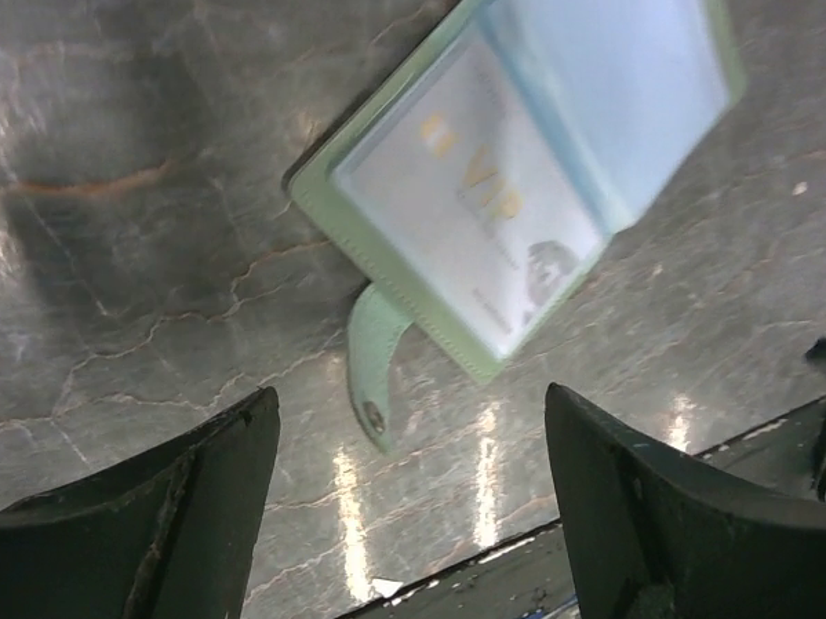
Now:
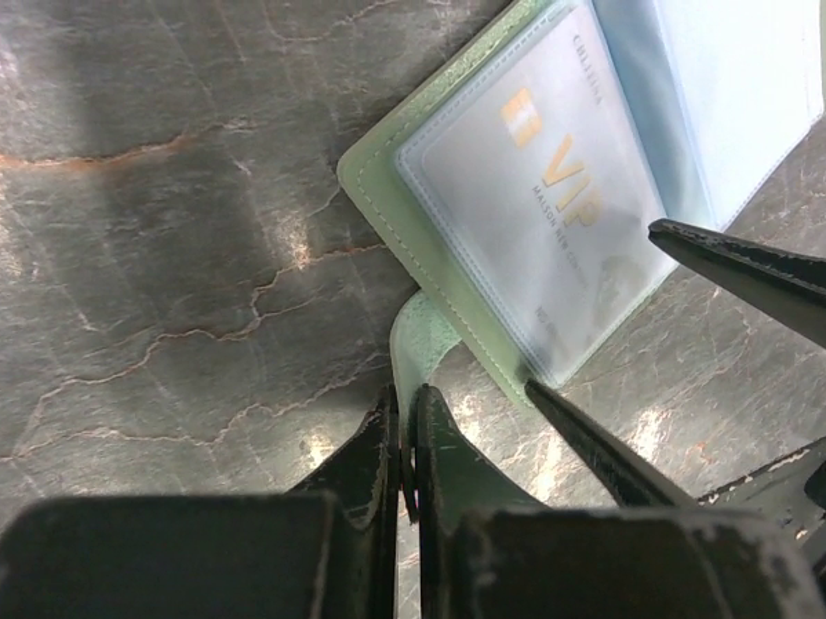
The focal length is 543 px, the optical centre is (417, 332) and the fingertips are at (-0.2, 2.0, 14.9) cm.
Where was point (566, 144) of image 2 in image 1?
[480, 152]
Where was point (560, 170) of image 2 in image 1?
[478, 174]
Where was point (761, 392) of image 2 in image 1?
[722, 362]
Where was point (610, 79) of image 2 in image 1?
[512, 96]
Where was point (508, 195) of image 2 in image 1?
[433, 197]
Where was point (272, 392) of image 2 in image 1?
[254, 364]
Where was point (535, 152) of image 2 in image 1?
[453, 161]
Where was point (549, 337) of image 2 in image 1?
[488, 314]
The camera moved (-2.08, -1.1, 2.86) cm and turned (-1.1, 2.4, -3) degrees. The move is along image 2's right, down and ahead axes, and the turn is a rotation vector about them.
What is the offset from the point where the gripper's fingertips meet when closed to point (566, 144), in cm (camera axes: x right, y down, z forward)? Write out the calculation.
In image 1: (480, 152)
Lens distortion: small
Corrected for the turn = (480, 152) rotated by (1.1, -2.4, 3) degrees = (467, 144)
Parallax in x = 467 − 566 = -99 px
Pixels from centre = 467 − 417 = 50 px
Depth = (focal length × move right − pixels from centre × move ahead) / parallax = (543 × (-2.08) − 50 × 2.86) / (-99) = (-1129.44 − 143) / (-99) = -1272.44 / (-99) = 12.9 cm
Right of the camera = (x − centre x) × depth / focal length = (566 − 417) × 12.9 / 543 = 3.5 cm
Down from the camera = (y − centre y) × depth / focal length = (144 − 332) × 12.9 / 543 = -4.5 cm
Offset = (right, down, depth) − fingertips = (3.5, -4.5, 12.9) − (-0.2, 2.0, 14.9) = (3.7, -6.5, -2.0) cm
Between the fingers? no
